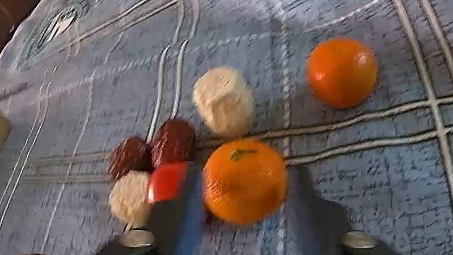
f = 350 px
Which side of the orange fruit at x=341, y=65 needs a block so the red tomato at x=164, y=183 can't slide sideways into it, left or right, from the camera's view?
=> Left
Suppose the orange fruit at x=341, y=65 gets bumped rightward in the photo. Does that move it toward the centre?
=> No
